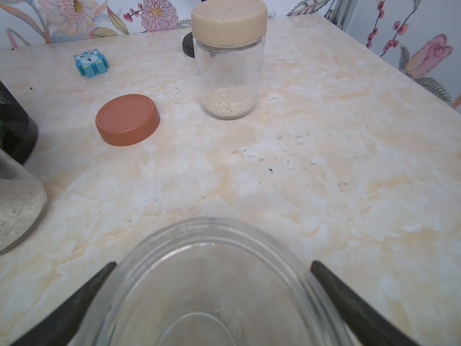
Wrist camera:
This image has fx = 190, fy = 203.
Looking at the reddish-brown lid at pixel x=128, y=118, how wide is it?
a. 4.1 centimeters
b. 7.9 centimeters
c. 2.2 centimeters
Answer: b. 7.9 centimeters
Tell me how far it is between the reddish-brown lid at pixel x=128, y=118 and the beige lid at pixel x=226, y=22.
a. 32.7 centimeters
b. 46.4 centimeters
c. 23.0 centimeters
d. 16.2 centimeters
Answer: d. 16.2 centimeters
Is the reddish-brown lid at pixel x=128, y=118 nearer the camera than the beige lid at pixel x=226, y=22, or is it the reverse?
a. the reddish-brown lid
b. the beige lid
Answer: b. the beige lid
